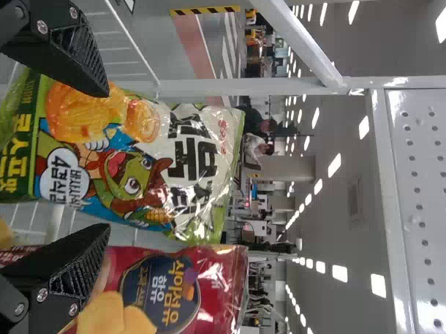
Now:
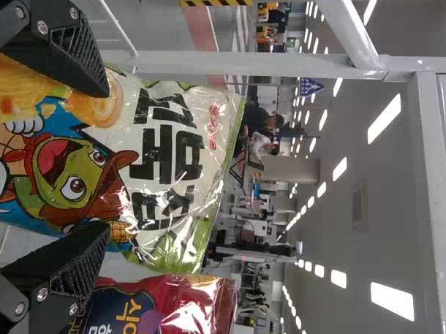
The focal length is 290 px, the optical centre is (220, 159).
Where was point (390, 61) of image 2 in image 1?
[350, 81]
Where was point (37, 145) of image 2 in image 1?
[106, 157]
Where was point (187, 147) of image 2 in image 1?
[206, 153]
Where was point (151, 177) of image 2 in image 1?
[183, 176]
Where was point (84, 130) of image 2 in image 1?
[135, 145]
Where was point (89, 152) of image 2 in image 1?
[140, 160]
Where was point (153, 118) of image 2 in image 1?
[181, 133]
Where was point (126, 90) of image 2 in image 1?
[161, 115]
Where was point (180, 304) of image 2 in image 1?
[209, 264]
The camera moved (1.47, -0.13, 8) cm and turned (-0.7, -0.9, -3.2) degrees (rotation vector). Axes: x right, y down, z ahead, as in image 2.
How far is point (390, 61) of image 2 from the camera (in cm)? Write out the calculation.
Same point in image 1: (350, 81)
Lens distortion: small
With the camera's turn undone = (350, 81) rotated by (0.7, 0.9, 3.2) degrees = (360, 84)
Shift in x = 360 − 390 = -30 px
Pixels from centre = 360 − 220 = 140 px
Depth = (focal length × move right − pixels from centre × move ahead) ÷ shift = (290 × 1.47 − 140 × 8) ÷ (-30) = (426.3 − 1120) ÷ (-30) = -693.7 ÷ (-30) = 23.1 cm
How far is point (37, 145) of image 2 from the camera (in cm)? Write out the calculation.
Same point in image 1: (106, 157)
Lens distortion: small
With the camera's turn undone = (106, 157) rotated by (0.7, 0.9, 3.2) degrees = (112, 147)
Shift in x = 112 − 37 = 75 px
Pixels from centre = 112 − 220 = -108 px
Depth = (focal length × move right − pixels from centre × move ahead) ÷ shift = (290 × 1.47 − (-108) × 8) ÷ 75 = (426.3 − (-864)) ÷ 75 = 1290.3 ÷ 75 = 17.2 cm
